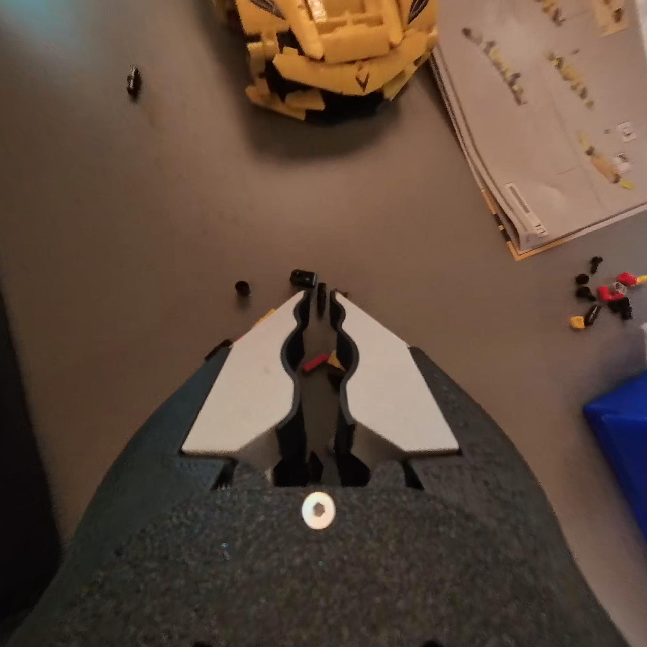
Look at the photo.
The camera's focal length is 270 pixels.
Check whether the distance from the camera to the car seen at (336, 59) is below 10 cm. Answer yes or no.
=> no
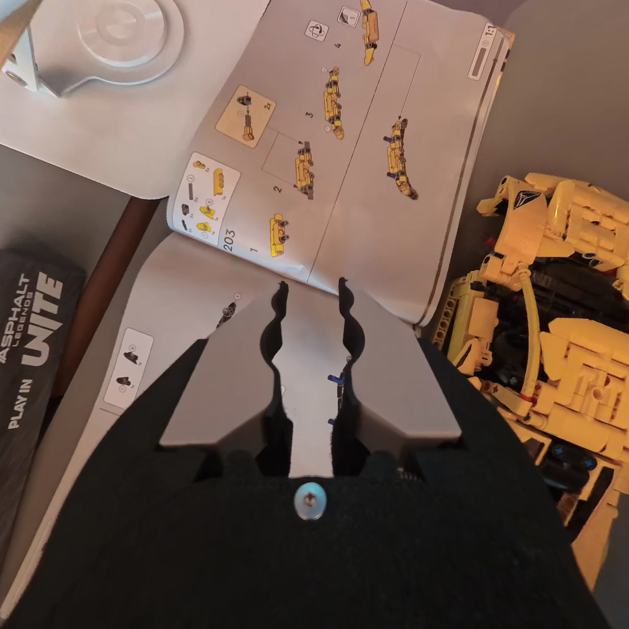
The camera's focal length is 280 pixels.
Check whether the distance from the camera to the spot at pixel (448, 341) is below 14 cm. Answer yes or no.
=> no
